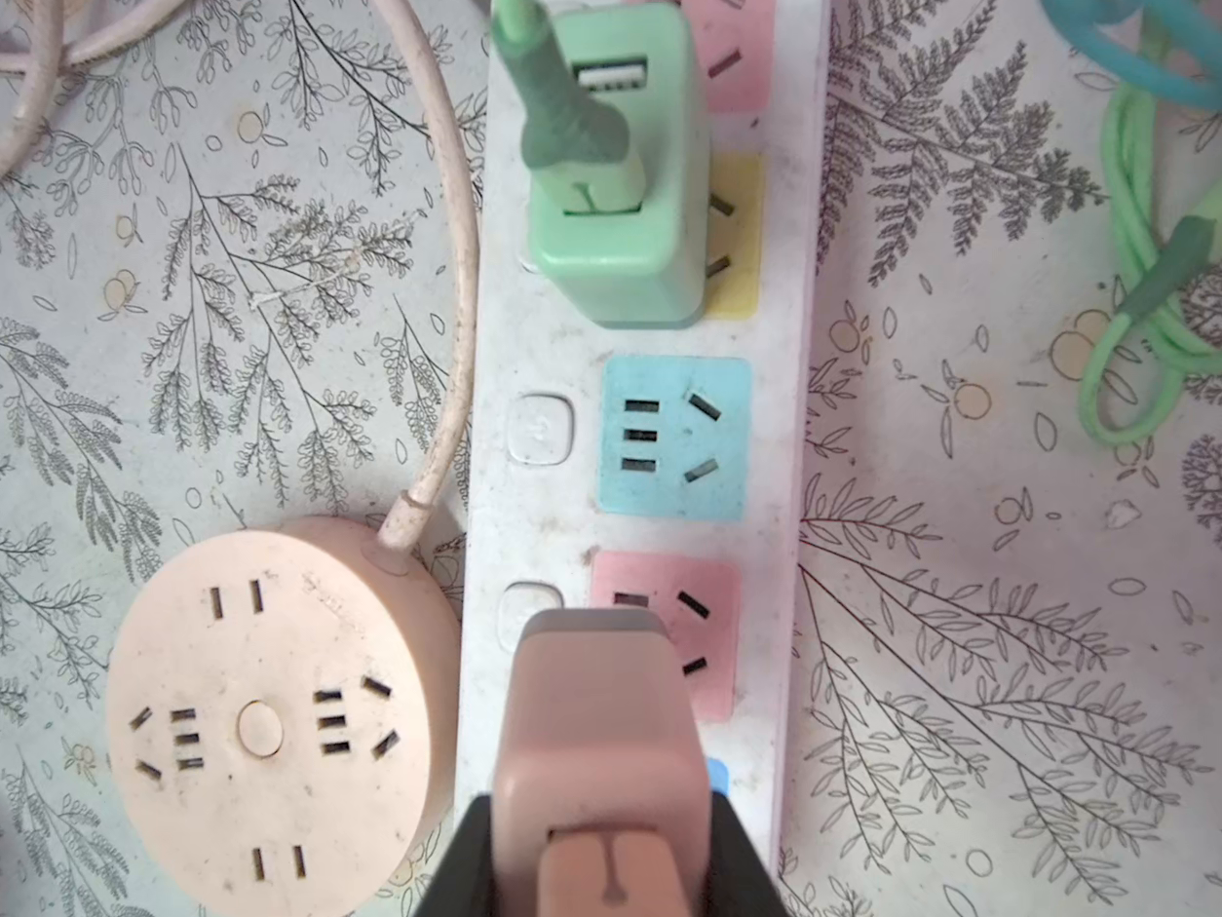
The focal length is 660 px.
**Question:** Which way would you flick the floral worktop at x=993, y=805, right or left from the camera's view, to widen its gap to the blue socket at x=673, y=439?
**Answer:** right

**Question:** From the camera's view, would pushing the floral worktop at x=993, y=805 on its right side make it slide toward the blue socket at x=673, y=439?
**Answer:** yes

**Question:** Suppose the image is rotated so its right edge becomes the top edge. Would the round pink socket hub at x=274, y=722 be below or above the green charger cube at x=668, y=128?
**Answer:** below

